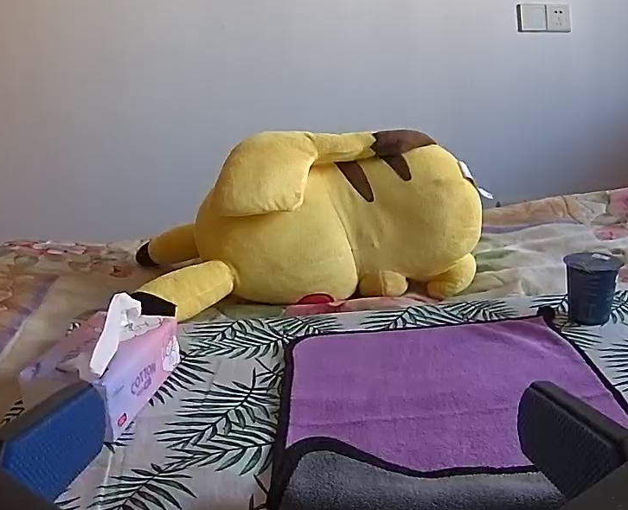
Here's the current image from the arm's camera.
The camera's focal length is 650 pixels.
Question: what's the real distance the spot at (x=516, y=42) to the spot at (x=213, y=264)
Reply in plain English.
Answer: A straight line from the spot at (x=516, y=42) to the spot at (x=213, y=264) would be 127.5 cm long.

Question: What's the front-to-back distance from the spot at (x=445, y=373) to the spot at (x=484, y=228), relative to the camera? Reply in plain English.
Answer: Behind the spot at (x=445, y=373), at a greater camera distance, sits the spot at (x=484, y=228), by 48.4 cm.

Question: Camera distance of the spot at (x=405, y=276)? Reply in plain English.
Answer: The spot at (x=405, y=276) appears at a camera distance of 80.0 cm.

Question: Relative to the camera, is the spot at (x=170, y=88) nearer than the spot at (x=213, y=264)? Return a boolean.
Answer: false

Question: depth from camera for the spot at (x=516, y=42)
Reply in plain English.
Answer: The depth of the spot at (x=516, y=42) is 165.0 cm.

